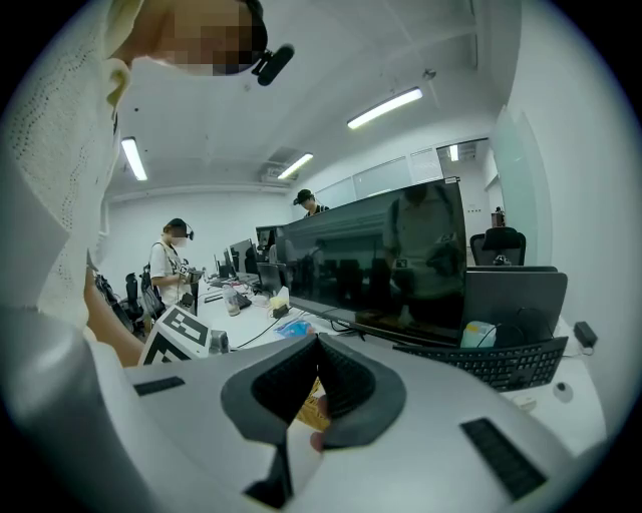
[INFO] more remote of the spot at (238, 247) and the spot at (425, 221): the spot at (238, 247)
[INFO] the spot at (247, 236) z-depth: 13.0 ft
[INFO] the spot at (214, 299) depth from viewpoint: 4.0 ft
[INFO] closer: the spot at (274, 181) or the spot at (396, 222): the spot at (396, 222)
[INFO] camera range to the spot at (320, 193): 11.9 ft
